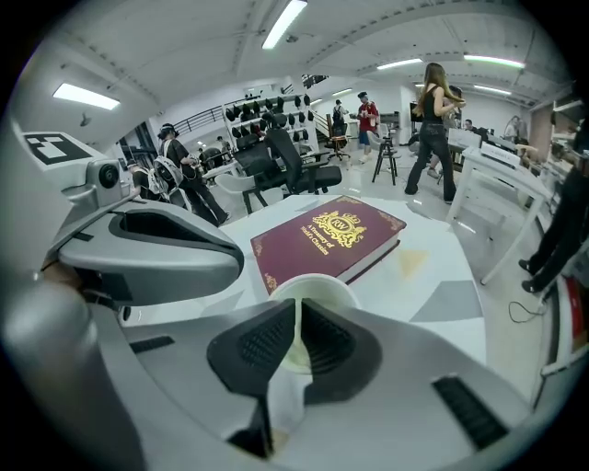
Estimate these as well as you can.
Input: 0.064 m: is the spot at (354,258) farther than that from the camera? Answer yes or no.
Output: Yes
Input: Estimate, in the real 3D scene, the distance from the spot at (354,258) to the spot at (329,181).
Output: About 1.23 m
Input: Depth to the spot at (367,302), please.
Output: About 0.16 m
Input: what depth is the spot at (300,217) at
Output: About 0.26 m
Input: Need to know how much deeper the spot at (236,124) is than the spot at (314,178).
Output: About 1.00 m
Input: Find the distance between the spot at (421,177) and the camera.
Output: About 1.92 m
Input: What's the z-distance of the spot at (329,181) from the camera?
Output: About 1.26 m
